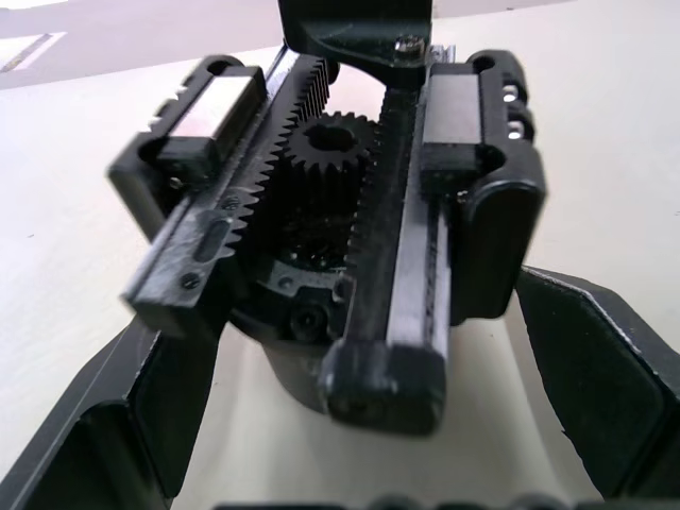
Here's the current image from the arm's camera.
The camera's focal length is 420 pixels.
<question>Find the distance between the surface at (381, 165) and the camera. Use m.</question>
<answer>approximately 0.067 meters</answer>
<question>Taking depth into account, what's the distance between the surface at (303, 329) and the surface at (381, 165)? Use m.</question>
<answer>approximately 0.029 meters</answer>
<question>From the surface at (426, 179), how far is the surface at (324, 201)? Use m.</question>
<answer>approximately 0.020 meters</answer>
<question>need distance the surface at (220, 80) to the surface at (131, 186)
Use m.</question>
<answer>approximately 0.027 meters</answer>
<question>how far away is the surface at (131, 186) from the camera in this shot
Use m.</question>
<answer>approximately 0.064 meters</answer>
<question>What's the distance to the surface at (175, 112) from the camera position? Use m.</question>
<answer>approximately 0.071 meters</answer>
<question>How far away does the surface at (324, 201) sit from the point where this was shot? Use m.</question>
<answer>approximately 0.074 meters</answer>
